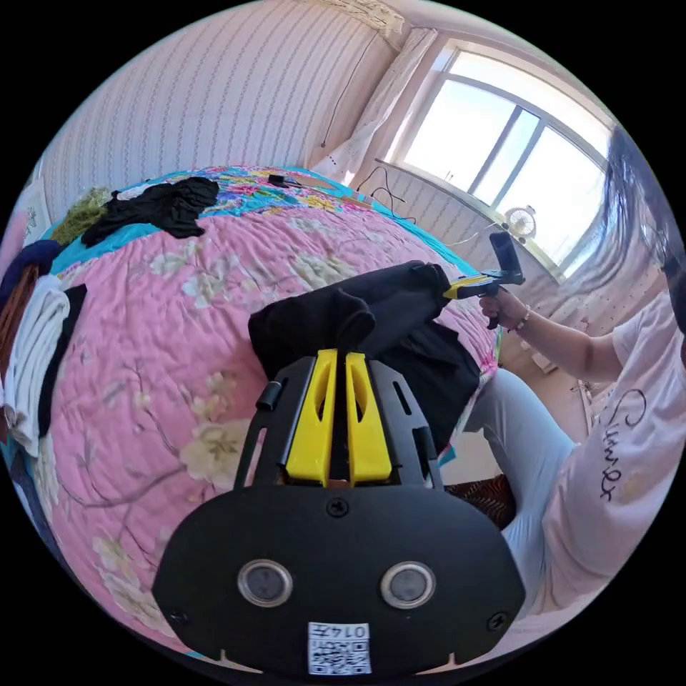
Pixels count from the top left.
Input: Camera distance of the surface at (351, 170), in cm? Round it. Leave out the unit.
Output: 170
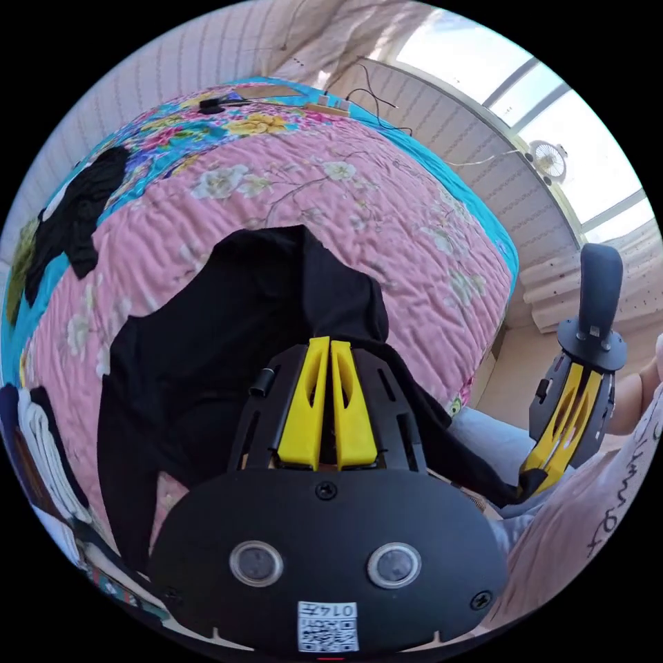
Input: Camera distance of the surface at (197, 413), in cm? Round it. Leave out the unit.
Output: 25
